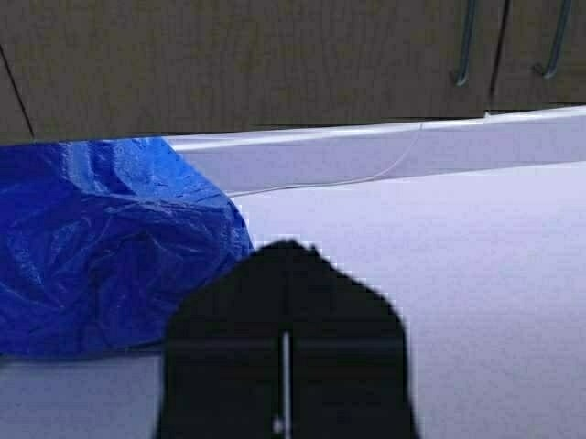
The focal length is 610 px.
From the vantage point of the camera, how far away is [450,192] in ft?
3.247

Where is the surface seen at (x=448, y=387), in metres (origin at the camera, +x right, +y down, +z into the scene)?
(0.178, 0.174, 0.701)

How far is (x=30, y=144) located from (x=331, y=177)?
503mm

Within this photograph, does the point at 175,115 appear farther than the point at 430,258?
No

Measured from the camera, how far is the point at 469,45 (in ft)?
1.763

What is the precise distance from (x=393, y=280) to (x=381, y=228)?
11.6cm

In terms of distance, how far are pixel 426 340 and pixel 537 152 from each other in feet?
1.488

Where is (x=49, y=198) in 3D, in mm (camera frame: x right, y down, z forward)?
(-255, -40, 639)

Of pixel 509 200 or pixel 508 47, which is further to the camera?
pixel 509 200

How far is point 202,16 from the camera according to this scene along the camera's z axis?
1.669ft

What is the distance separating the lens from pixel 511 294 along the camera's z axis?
0.806 metres

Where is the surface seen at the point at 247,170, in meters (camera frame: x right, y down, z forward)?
(-0.074, -0.108, 0.982)

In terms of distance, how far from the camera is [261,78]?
54.8cm

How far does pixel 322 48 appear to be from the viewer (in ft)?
1.753

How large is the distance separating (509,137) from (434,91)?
48.0 cm

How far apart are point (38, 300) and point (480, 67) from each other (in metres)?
0.496

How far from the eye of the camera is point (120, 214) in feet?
2.116

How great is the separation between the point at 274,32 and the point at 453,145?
0.553m

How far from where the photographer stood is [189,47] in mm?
523

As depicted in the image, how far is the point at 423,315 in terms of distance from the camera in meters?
0.786

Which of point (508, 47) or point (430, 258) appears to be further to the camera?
point (430, 258)
